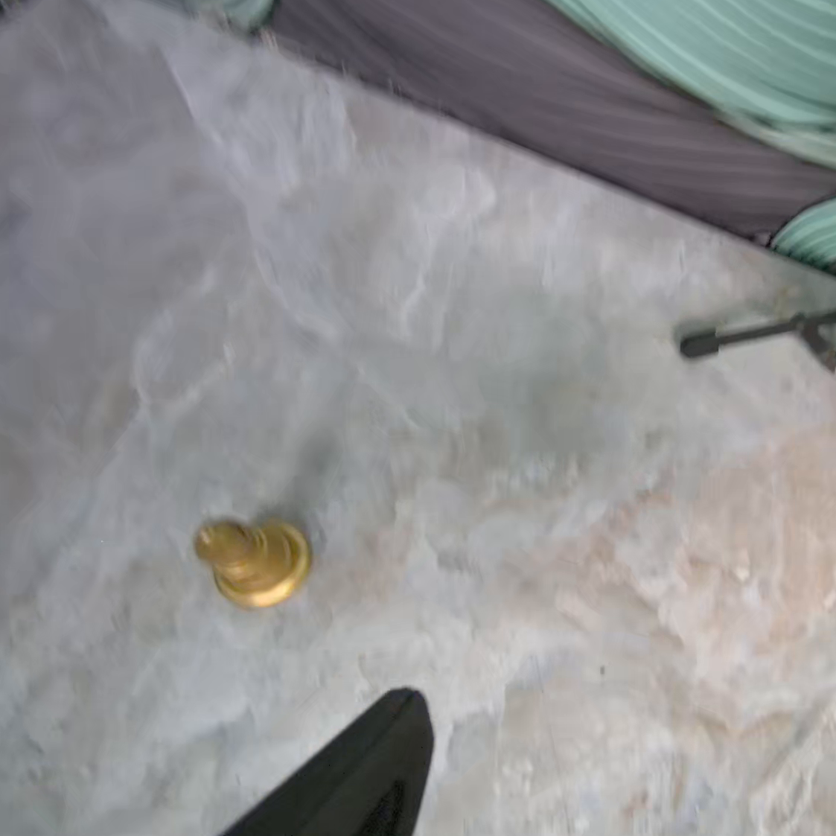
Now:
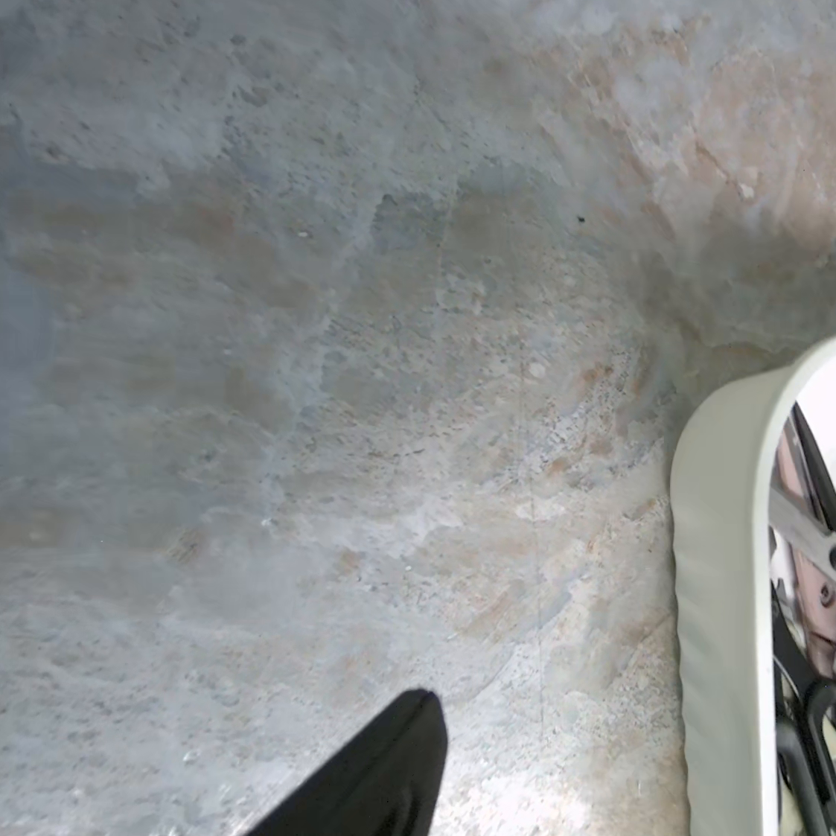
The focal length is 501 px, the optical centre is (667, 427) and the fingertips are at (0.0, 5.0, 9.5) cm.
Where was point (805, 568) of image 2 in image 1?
out of view
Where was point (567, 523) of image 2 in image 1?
out of view
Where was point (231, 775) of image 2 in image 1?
out of view
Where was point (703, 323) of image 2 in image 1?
[726, 712]
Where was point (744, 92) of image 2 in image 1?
[722, 496]
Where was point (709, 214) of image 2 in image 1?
[711, 609]
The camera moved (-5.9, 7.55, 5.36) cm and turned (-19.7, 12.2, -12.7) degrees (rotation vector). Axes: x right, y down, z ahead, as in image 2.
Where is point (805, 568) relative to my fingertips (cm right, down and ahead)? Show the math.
Same point in image 1: out of view, so can't triangulate
Estimated depth: about 21.0 cm
Right of the camera: about 5.8 cm
Down from the camera: about 5.5 cm
Offset = (right, down, depth) - fingertips = (5.8, 5.5, 21.0) - (0.0, 5.0, 9.5) = (5.8, 0.5, 11.5) cm
Would closing now pinch that exact spot? no
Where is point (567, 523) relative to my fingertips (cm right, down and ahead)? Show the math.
Same point in image 1: out of view, so can't triangulate
Estimated depth: about 16.9 cm
Right of the camera: about -3.4 cm
Down from the camera: about 3.0 cm
Offset = (right, down, depth) - fingertips = (-3.4, 3.0, 16.9) - (0.0, 5.0, 9.5) = (-3.4, -2.0, 7.4) cm
Would closing now pinch that exact spot? no
